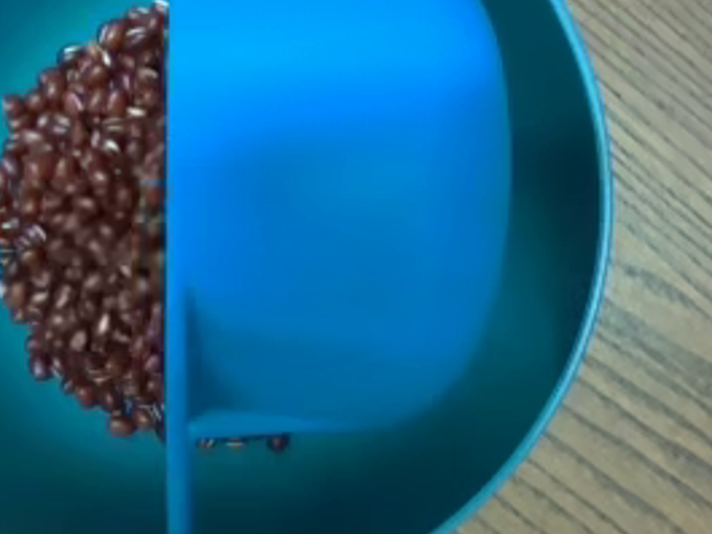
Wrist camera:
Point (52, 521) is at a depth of 19.1 cm.
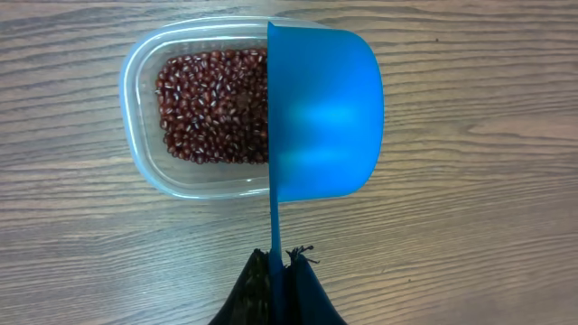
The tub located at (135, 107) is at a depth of 18.6 cm.
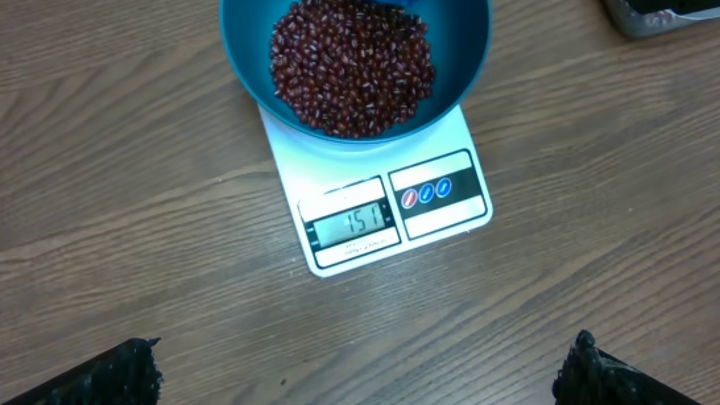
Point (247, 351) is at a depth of 33.3 cm.
